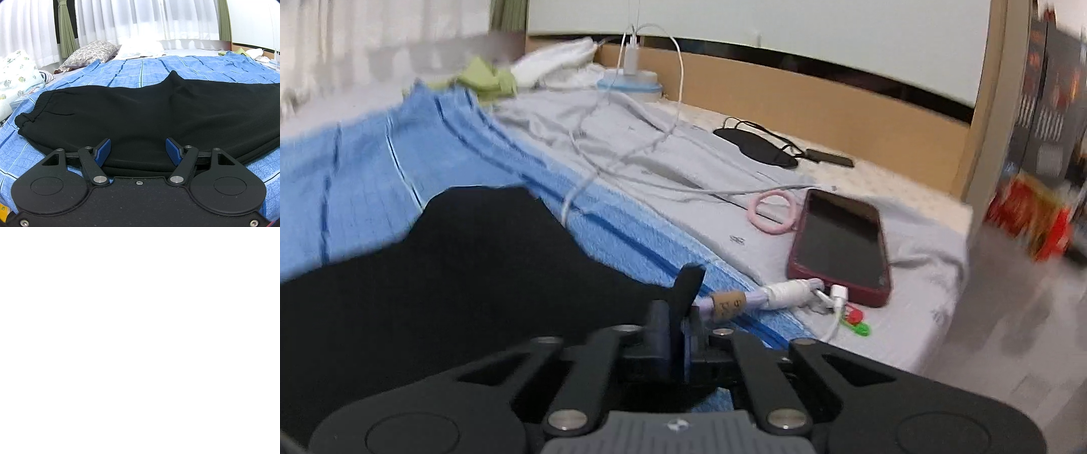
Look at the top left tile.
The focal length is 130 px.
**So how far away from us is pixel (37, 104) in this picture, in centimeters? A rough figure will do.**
Around 26 centimeters.

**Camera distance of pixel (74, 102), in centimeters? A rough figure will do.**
That's 27 centimeters.

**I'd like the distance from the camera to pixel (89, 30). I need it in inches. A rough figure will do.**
It's roughly 61 inches from the lens.

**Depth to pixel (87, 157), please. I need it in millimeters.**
81 millimeters, roughly.

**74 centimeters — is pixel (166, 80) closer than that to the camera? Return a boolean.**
True

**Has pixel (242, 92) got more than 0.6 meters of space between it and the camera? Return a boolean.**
False

